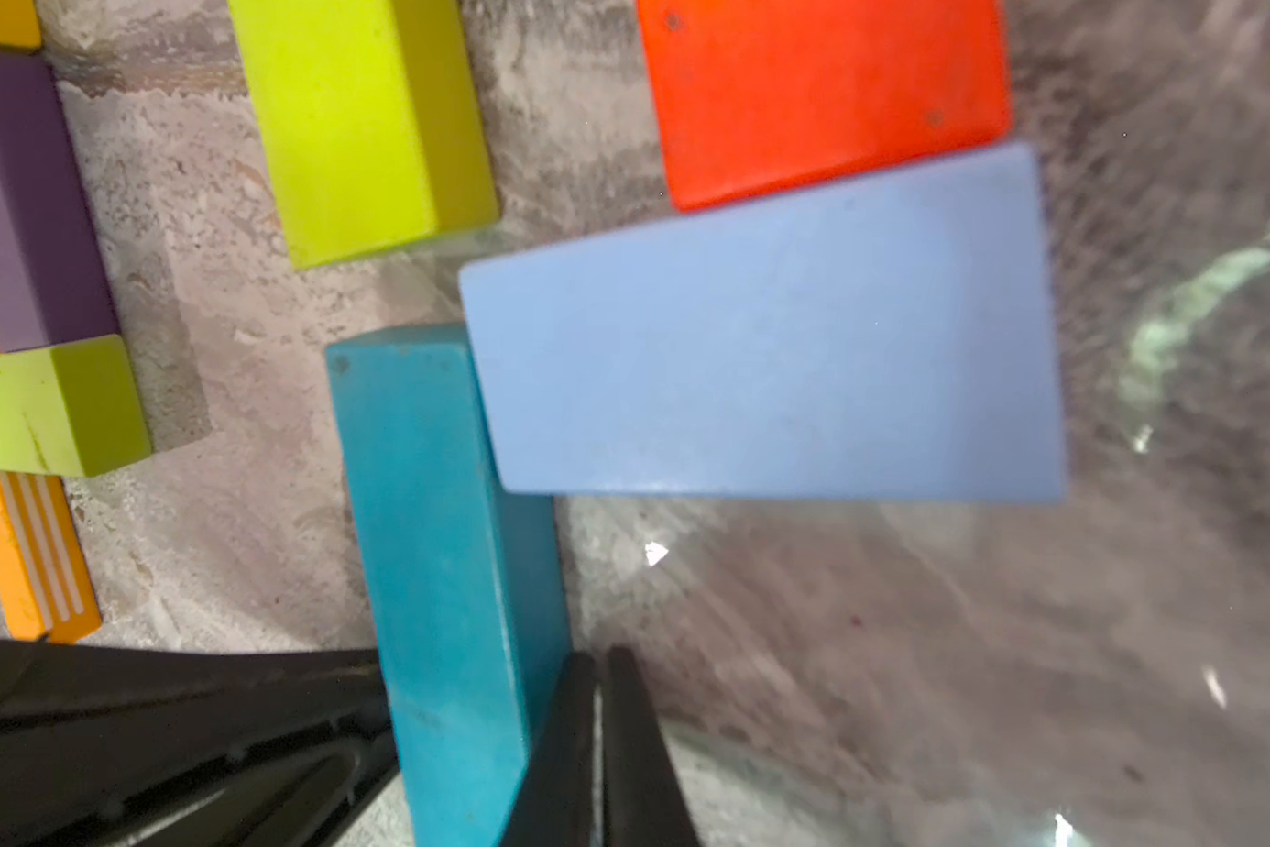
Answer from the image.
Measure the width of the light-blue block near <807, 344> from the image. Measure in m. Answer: 0.03 metres
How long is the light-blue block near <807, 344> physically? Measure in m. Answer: 0.06 metres
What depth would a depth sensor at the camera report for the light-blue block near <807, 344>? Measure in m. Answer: 0.06 metres
